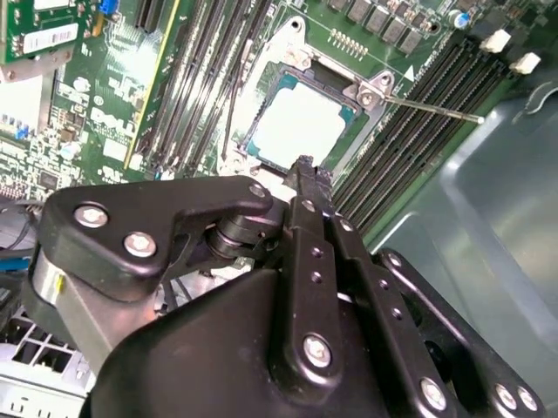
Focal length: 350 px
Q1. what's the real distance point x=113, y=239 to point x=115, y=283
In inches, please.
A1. Around 0.3 in, point to point.

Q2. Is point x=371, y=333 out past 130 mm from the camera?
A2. no

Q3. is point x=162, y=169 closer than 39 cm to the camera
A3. yes

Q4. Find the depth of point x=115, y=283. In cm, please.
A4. About 6.5 cm.

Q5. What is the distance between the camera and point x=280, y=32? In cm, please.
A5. The camera is 17.5 cm from point x=280, y=32.

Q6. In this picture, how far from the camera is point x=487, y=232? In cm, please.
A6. I'd estimate 16.8 cm.

